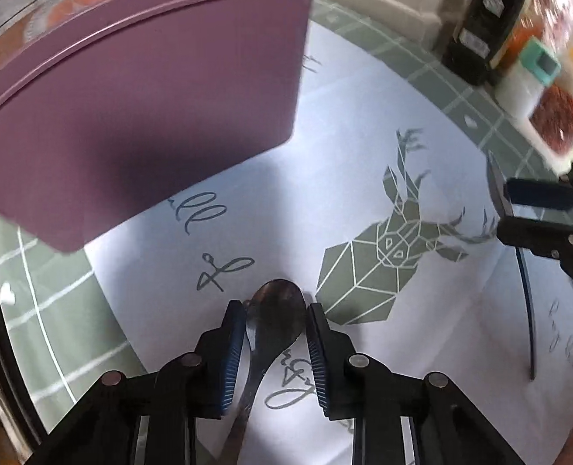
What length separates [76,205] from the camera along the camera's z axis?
105 mm

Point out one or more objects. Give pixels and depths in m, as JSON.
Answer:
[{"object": "metal spoon", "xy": [273, 314], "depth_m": 0.119}, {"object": "white deer-print mat", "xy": [360, 162], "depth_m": 0.170}]

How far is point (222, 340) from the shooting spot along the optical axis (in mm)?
87

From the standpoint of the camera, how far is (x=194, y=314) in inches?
4.91

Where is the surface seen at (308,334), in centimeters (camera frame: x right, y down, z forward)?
(1.0, 4.4, 11.0)

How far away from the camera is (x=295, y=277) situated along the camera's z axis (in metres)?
0.14

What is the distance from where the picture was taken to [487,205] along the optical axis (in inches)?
6.58

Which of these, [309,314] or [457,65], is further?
[457,65]

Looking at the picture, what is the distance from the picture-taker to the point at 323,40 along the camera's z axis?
0.748ft

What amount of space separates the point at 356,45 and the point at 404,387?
296 millimetres

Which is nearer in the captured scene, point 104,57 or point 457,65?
point 104,57

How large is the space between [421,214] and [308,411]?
0.439 feet

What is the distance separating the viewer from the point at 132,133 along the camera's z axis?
0.10 m

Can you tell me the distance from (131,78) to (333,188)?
124 millimetres

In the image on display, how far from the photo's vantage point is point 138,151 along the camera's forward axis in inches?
4.22

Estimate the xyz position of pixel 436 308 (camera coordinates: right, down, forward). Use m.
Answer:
(0.088, 0.043, 0.134)

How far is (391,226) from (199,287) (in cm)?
11.4

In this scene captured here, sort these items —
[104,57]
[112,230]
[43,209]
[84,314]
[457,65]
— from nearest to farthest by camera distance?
[104,57], [43,209], [84,314], [112,230], [457,65]
